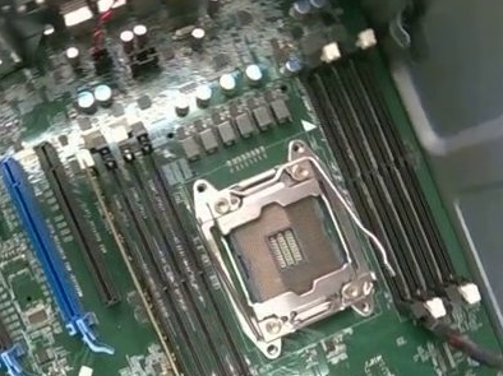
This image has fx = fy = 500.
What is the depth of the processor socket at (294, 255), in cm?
26.6
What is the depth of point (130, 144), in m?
0.264
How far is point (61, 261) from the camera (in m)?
0.263
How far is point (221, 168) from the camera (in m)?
0.270
